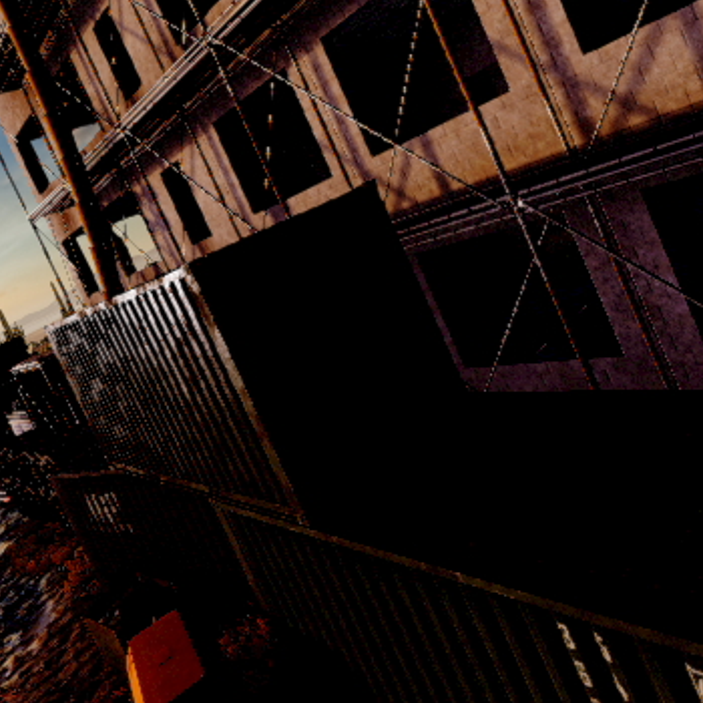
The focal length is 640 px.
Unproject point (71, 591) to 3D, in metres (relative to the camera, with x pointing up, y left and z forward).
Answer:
(-4.73, 5.77, 14.02)

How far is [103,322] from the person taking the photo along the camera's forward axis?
26.7 feet

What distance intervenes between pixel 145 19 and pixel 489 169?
896cm

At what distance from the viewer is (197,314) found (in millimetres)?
5965

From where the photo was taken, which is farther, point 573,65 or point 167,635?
point 167,635

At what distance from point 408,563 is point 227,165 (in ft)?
34.7

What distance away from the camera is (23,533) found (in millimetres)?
19325

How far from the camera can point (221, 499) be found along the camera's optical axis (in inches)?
301

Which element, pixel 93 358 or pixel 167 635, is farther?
pixel 93 358

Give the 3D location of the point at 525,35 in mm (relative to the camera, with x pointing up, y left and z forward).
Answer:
(4118, -2254, 7819)

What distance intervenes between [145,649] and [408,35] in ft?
47.2

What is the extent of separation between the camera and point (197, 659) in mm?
7580

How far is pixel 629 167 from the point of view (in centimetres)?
614

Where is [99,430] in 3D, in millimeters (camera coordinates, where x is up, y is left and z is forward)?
(-1178, 4086, 10591)

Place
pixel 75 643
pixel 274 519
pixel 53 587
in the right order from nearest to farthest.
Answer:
pixel 274 519 < pixel 75 643 < pixel 53 587

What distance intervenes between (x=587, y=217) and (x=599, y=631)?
6004 mm

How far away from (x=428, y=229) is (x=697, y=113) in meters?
3.27

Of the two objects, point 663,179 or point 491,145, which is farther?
point 663,179

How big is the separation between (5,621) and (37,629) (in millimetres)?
1745

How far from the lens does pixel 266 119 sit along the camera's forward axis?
1455cm

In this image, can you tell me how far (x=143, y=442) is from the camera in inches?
355

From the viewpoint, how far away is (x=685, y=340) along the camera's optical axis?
338 inches

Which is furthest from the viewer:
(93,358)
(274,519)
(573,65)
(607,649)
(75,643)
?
(75,643)
